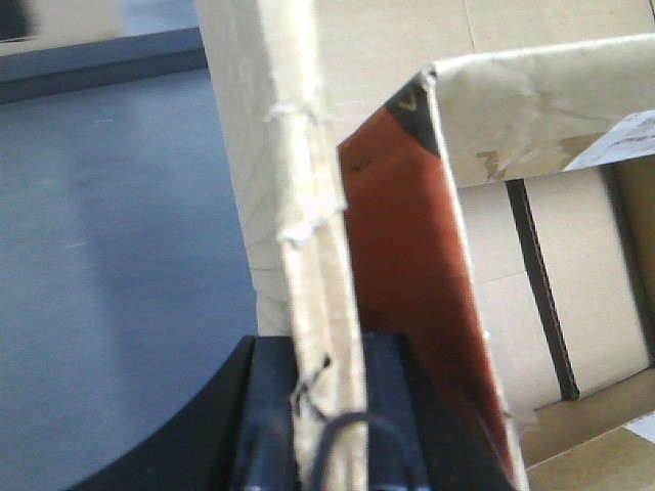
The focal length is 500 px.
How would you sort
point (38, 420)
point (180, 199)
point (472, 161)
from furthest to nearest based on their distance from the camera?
point (180, 199)
point (38, 420)
point (472, 161)

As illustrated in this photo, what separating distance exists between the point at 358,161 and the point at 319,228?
0.080 m

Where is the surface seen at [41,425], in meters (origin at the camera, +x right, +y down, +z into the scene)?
(-0.257, 0.190, 0.478)

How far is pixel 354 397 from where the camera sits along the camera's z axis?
0.079m

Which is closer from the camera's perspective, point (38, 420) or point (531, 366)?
point (531, 366)

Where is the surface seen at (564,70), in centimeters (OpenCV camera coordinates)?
(7.0, -4.3, 14.2)

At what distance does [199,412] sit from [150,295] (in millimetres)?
517

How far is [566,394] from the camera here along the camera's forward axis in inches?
11.61

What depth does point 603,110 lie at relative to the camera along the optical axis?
176 millimetres

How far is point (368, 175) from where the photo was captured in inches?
6.06

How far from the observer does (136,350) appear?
533 millimetres

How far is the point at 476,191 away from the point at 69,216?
19.42 inches

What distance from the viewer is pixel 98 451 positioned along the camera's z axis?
0.481 m

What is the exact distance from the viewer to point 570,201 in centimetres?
30.4

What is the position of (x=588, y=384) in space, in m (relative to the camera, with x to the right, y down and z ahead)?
(0.160, 0.094, 0.297)

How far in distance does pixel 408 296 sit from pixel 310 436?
75mm

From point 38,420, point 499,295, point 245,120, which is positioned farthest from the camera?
point 38,420

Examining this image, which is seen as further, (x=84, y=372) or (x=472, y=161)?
(x=84, y=372)

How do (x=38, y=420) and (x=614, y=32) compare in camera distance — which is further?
(x=38, y=420)

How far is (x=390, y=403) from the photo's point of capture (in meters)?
0.080

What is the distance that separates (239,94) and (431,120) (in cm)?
4.6

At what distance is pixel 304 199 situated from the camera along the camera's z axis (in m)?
0.084

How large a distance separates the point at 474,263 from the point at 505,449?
0.607 feet
